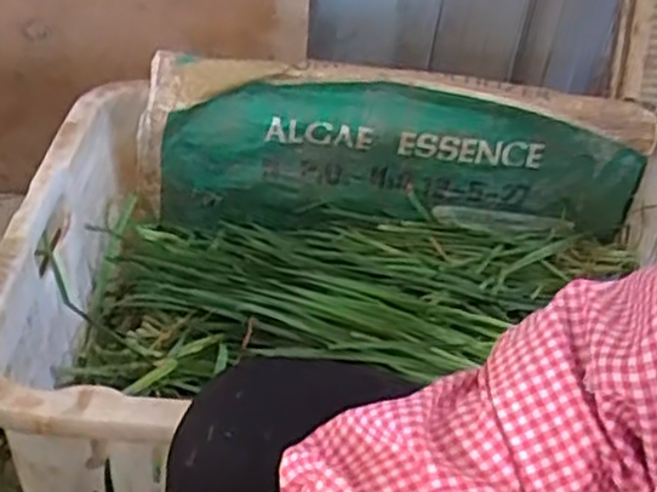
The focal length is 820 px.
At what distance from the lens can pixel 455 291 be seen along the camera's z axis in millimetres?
890

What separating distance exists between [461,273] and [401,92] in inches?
8.25

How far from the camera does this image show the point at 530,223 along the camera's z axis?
0.95m

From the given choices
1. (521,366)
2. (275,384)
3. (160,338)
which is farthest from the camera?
(160,338)

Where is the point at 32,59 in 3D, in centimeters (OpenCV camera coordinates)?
(-43.8, -27.6, 123.2)

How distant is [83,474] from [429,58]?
1.15m

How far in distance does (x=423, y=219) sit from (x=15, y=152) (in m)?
0.70

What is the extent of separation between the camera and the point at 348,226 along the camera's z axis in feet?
3.14

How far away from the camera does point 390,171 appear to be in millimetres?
937

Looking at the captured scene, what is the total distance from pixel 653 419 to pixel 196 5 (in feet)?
3.46

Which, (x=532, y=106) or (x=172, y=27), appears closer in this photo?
(x=532, y=106)

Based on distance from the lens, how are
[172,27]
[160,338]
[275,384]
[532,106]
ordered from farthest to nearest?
[172,27] > [532,106] > [160,338] > [275,384]

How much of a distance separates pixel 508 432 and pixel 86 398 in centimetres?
29.9

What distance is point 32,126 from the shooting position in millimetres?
1289

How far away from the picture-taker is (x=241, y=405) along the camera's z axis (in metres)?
0.44

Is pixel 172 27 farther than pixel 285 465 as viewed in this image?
Yes

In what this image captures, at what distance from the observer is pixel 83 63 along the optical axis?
1245 mm

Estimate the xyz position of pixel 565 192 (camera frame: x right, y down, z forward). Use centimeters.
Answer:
(26.8, -6.1, 91.8)

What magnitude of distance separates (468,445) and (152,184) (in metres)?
0.65

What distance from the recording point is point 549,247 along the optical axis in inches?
36.72

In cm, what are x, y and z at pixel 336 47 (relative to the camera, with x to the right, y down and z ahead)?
(1.4, -35.0, 145.1)

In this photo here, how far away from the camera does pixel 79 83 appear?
4.150ft
